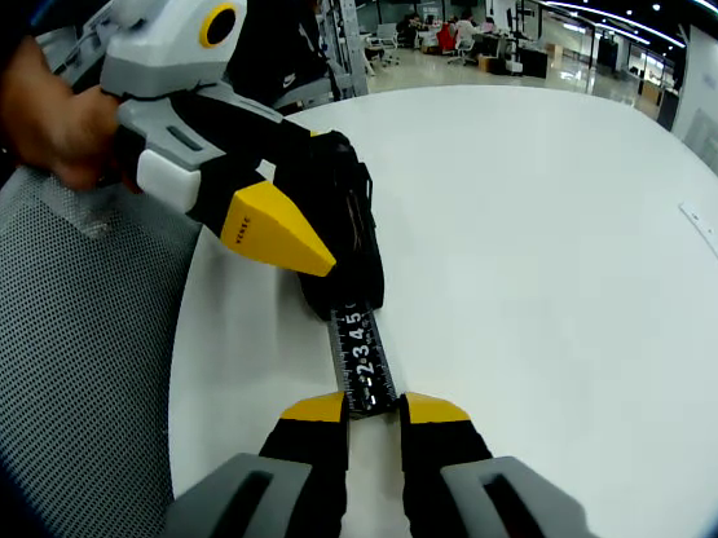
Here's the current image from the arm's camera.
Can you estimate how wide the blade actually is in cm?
2.4
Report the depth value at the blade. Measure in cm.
12.4
